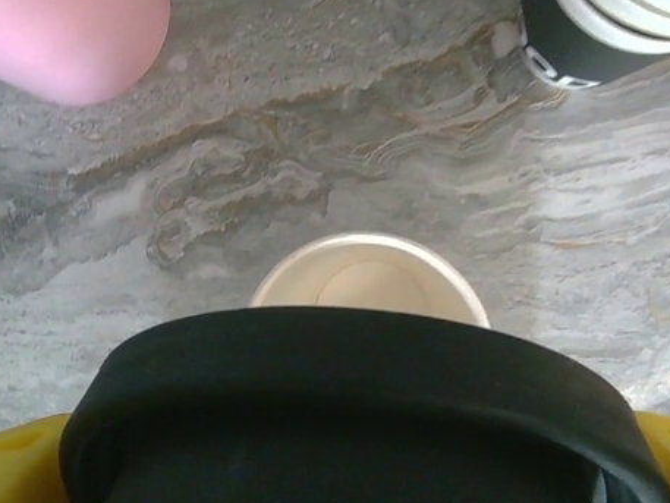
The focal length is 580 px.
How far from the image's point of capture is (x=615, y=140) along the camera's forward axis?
0.293 m

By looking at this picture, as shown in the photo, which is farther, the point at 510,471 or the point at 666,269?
the point at 666,269

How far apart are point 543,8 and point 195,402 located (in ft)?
0.722

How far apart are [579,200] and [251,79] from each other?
7.31 inches

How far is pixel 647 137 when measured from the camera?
11.46 inches

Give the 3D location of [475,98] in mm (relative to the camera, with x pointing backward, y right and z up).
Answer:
(-299, 74, 80)

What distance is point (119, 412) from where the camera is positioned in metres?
0.068

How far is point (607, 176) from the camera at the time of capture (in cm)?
29.4

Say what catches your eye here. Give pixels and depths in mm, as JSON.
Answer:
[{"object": "round black lid", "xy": [352, 449], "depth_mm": 60}]

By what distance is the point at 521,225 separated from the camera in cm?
29.8

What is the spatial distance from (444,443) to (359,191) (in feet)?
0.819

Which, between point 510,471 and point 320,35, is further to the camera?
point 320,35

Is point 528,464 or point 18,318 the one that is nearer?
point 528,464

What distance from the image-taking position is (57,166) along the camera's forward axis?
32.2 centimetres

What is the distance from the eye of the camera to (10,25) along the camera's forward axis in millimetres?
222

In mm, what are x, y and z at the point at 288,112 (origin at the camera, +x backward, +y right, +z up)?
(-309, -25, 75)

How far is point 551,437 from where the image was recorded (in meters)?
0.063
